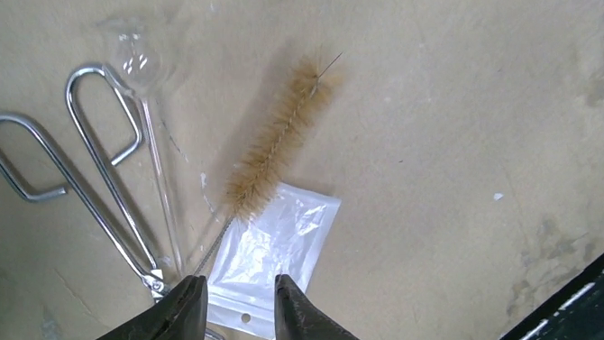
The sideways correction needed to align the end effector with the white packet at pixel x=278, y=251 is 0.02m right.
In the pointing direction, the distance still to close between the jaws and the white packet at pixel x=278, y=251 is 0.06m.
